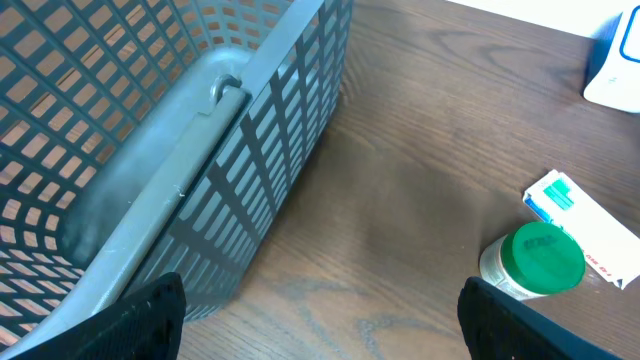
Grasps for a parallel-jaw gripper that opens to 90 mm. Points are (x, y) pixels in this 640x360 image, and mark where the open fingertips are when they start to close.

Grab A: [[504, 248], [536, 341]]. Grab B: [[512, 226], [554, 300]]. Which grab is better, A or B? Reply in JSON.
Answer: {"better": "B", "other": "finger_hits_object"}

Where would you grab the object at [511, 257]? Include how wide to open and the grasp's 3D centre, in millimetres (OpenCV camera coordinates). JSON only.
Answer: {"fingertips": [[507, 223], [555, 305]], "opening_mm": 87, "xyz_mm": [210, 83, 326]}

